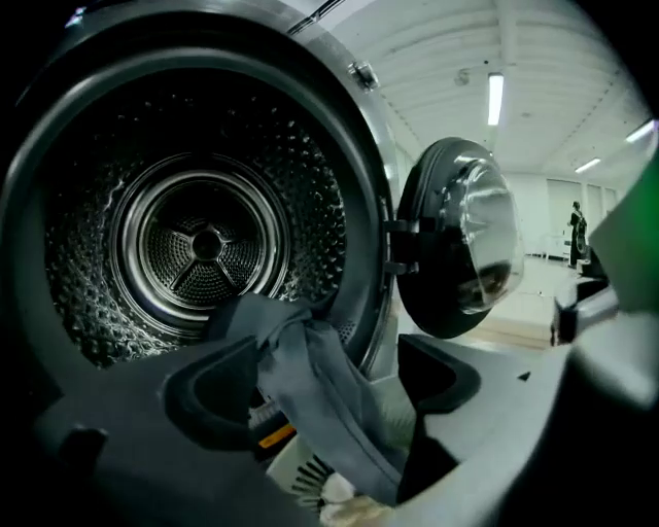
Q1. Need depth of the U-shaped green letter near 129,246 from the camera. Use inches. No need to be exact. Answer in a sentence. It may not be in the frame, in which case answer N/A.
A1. N/A

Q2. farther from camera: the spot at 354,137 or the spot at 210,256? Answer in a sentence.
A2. Seen from the camera, of the spot at 354,137 and the spot at 210,256 the further one is the spot at 210,256.

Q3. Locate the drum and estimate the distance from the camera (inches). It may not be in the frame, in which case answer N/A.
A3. 206,241, 16 in

